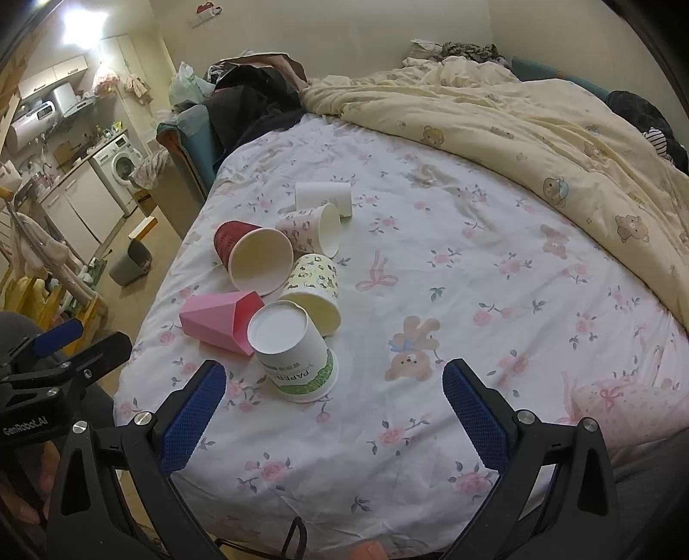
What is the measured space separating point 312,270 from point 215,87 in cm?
122.9

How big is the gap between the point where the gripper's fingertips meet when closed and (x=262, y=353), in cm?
8.0

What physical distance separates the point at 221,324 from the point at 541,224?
0.446 m

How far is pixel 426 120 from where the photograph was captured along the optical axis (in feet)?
1.540

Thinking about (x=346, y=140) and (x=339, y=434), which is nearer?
(x=339, y=434)

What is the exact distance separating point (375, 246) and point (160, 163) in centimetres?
82.1

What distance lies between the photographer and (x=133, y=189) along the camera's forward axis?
844 mm

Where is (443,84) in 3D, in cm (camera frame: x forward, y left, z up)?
(82.9, -47.6, 87.7)

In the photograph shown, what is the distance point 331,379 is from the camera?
0.239 m

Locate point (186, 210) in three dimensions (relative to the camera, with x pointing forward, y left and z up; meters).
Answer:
(0.881, 0.566, 0.292)

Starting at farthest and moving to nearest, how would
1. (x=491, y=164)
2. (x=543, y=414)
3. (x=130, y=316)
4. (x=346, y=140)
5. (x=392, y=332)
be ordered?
1. (x=130, y=316)
2. (x=346, y=140)
3. (x=491, y=164)
4. (x=392, y=332)
5. (x=543, y=414)

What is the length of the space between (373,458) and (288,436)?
80 mm

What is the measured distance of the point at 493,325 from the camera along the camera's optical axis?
0.782 ft

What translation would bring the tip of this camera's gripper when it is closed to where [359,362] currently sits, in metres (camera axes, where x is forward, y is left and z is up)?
(0.123, -0.024, -0.038)

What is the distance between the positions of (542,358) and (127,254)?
165.9cm

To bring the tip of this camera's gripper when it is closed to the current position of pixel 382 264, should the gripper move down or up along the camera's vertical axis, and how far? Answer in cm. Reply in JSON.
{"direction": "up", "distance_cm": 6.5}

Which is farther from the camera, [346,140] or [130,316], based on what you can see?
[130,316]

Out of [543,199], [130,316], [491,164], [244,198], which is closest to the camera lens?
[543,199]

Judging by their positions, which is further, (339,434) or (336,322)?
(336,322)

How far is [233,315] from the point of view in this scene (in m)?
0.244

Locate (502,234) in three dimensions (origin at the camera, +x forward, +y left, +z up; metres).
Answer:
(0.311, -0.236, 0.073)

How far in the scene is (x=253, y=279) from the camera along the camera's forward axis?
320 millimetres

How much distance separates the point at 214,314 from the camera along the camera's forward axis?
9.95 inches

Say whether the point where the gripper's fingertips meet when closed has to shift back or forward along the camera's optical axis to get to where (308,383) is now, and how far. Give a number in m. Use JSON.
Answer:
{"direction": "forward", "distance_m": 0.088}

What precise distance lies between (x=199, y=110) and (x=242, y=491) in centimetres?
79.0

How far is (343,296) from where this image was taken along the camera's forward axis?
0.311 meters

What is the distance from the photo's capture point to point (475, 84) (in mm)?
703
